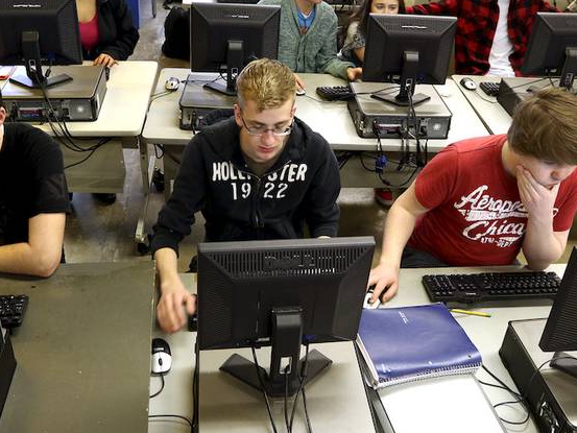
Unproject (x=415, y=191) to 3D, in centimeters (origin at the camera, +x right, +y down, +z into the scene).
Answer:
(37, -7, 182)

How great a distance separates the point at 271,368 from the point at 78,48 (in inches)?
70.0

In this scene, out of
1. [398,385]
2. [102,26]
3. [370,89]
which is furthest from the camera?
[102,26]

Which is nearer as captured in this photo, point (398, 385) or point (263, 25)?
point (398, 385)

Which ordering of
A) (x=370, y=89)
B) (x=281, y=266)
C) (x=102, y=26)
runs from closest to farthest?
(x=281, y=266) → (x=370, y=89) → (x=102, y=26)

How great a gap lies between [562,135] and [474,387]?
62cm

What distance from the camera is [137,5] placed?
5.25m

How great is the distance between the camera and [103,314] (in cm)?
147

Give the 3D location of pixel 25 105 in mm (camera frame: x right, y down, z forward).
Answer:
(-992, -418, 2404)

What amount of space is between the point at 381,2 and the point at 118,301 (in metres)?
2.06

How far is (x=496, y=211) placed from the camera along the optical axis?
1.79m

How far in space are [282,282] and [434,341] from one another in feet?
1.53

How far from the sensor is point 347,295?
123cm

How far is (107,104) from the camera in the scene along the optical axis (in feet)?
8.63

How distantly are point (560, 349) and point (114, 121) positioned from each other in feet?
6.04

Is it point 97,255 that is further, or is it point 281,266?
point 97,255

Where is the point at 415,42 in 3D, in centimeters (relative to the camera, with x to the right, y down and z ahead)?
(50, -68, 245)

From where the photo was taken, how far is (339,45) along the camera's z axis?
361cm

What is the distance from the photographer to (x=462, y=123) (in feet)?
8.86

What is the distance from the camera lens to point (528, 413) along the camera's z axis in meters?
1.40

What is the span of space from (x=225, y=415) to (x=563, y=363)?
75cm

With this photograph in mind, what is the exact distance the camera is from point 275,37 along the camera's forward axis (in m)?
2.50

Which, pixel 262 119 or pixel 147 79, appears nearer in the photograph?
pixel 262 119
